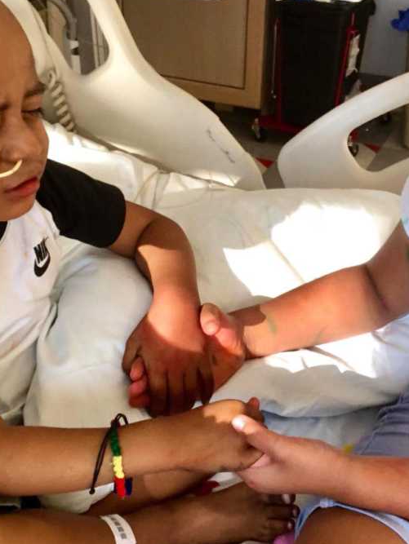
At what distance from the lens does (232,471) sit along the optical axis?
917 mm

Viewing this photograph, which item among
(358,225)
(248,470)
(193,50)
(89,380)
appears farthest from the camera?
(193,50)

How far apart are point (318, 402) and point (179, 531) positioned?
260 millimetres

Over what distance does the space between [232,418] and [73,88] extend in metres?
0.98

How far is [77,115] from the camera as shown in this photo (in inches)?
66.8

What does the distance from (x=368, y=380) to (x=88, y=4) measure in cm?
110

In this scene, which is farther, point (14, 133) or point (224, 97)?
point (224, 97)

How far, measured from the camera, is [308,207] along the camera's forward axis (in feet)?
4.45

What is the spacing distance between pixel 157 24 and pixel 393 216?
1.94 meters

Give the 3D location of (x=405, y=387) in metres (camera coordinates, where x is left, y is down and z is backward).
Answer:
(-0.28, 0.16, -1.12)

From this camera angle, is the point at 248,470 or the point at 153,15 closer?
the point at 248,470

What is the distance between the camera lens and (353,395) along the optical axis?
111 centimetres

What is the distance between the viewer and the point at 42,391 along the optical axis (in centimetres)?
103

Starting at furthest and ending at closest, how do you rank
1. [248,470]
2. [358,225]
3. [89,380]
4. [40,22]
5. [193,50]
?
[193,50] > [40,22] > [358,225] > [89,380] > [248,470]

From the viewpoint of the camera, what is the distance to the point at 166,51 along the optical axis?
306cm

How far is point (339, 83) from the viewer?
2894mm

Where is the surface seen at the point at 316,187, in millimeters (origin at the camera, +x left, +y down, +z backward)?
(-227, -170, -1647)

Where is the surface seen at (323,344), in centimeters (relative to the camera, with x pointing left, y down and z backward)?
(-17, 10, -116)

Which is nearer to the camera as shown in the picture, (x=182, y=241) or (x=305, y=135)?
(x=182, y=241)

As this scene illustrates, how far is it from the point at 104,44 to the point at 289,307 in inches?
45.2

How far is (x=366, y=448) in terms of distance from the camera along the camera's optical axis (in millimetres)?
983

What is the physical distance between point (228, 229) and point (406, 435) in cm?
50

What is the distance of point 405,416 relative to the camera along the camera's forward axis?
100 cm
